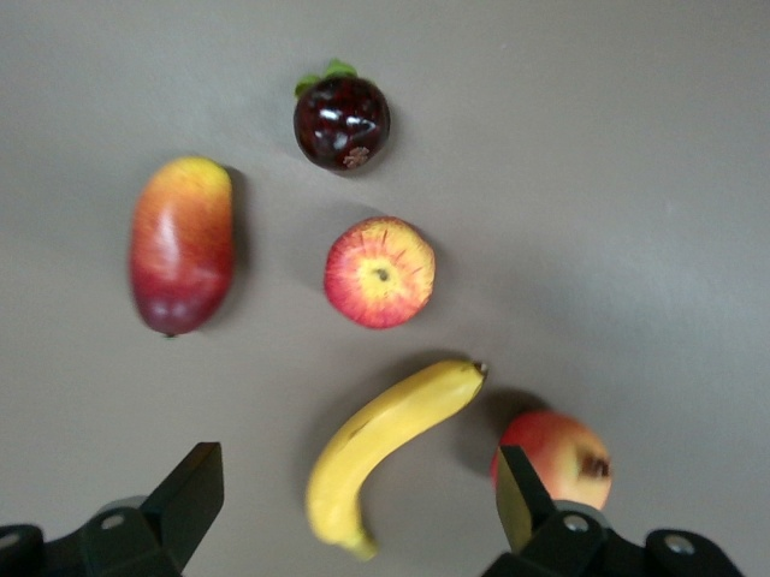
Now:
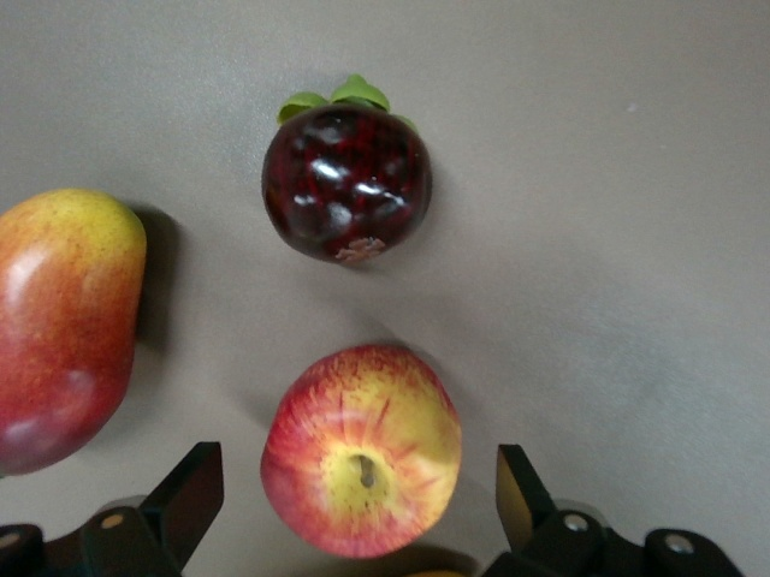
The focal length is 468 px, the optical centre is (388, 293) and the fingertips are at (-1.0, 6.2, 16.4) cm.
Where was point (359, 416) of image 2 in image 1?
[372, 242]
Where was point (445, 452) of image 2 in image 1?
[422, 254]
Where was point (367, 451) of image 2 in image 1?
[380, 261]
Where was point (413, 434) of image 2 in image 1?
[402, 245]
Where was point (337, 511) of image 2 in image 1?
[370, 298]
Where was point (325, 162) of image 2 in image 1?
[328, 110]
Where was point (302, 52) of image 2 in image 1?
[298, 52]
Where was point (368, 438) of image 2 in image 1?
[379, 252]
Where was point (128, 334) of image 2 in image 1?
[230, 239]
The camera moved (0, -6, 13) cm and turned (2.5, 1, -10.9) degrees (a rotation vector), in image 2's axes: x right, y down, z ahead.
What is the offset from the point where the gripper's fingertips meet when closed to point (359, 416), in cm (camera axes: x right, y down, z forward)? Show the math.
In image 1: (372, 242)
Lens distortion: small
With the camera's turn undone = (372, 242) rotated by (-2.5, -1, 10.9) degrees = (372, 260)
Shift in y = 260 - 416 = -156 px
Pixels from centre = 260 - 293 = -33 px
Depth = (focal length · move down - pixels from centre · move ahead) / shift = (468 · (-6) - (-33) · 13) / (-156) = (-2808 - (-429)) / (-156) = -2379 / (-156) = 15.2 cm
Right of the camera = (x - centre x) · depth / focal length = (359 - 388) · 15.2 / 468 = -0.9 cm
Down from the camera = (y - centre y) · depth / focal length = (416 - 293) · 15.2 / 468 = 4.0 cm
From the fingertips = (right, down, depth) - fingertips = (-0.9, 4.0, 15.2) - (-1.0, 6.2, 16.4) = (0.1, -2.2, -1.2) cm
If I closed now, would that point be between the fingertips? no
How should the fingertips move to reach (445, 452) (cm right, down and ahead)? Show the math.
In image 1: (422, 254)
Lens distortion: small
With the camera's turn undone = (422, 254) rotated by (-2.5, -1, 10.9) degrees = (419, 281)
Shift in y = 281 - 452 = -171 px
Pixels from centre = 281 - 293 = -12 px
Depth = (focal length · move down - pixels from centre · move ahead) / shift = (468 · (-6) - (-12) · 13) / (-171) = (-2808 - (-156)) / (-171) = -2652 / (-171) = 15.5 cm
Right of the camera = (x - centre x) · depth / focal length = (445 - 388) · 15.5 / 468 = 1.9 cm
Down from the camera = (y - centre y) · depth / focal length = (452 - 293) · 15.5 / 468 = 5.3 cm
From the fingertips = (right, down, depth) - fingertips = (1.9, 5.3, 15.5) - (-1.0, 6.2, 16.4) = (2.9, -0.9, -0.9) cm
If I closed now, would that point be between the fingertips? maybe
